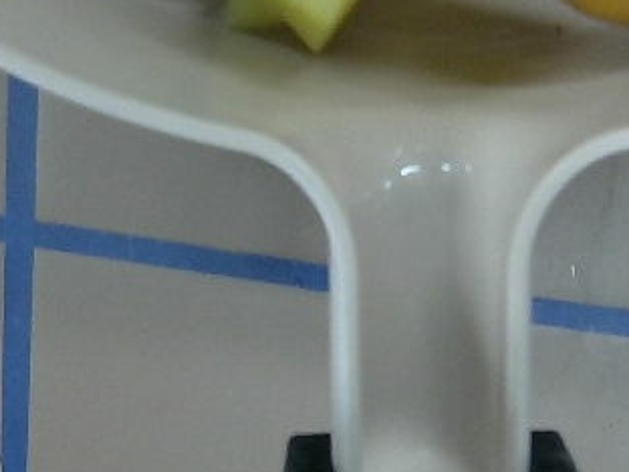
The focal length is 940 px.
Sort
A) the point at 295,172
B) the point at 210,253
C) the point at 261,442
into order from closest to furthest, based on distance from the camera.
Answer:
the point at 295,172
the point at 210,253
the point at 261,442

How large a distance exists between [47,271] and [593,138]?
22.0cm

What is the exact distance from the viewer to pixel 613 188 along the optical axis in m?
0.294

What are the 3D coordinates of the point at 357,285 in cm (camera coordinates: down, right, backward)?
(0.8, 0.7, -15.1)

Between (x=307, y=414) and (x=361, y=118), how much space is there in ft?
0.615

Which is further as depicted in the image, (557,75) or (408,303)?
(557,75)

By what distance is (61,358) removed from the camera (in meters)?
0.329

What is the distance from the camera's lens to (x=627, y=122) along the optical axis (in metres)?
0.146

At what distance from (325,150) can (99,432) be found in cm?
21.8

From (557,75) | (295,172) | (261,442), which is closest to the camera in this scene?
(295,172)

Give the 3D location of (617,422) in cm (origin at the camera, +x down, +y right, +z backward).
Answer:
(6.4, 10.5, -32.0)

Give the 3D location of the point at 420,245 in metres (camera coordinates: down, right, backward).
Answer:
(0.001, 0.017, -0.154)

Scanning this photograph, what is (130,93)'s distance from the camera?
151mm

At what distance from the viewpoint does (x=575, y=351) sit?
313 millimetres

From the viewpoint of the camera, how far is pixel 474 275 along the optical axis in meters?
0.152

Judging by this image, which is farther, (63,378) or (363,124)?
(63,378)

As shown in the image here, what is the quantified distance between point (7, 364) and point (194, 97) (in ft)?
0.672

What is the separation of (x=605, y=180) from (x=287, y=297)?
0.110m

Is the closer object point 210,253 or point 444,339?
point 444,339

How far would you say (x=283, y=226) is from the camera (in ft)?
1.009

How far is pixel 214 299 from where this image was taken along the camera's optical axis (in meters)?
0.317

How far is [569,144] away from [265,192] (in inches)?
6.58

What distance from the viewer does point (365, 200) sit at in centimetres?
15.3
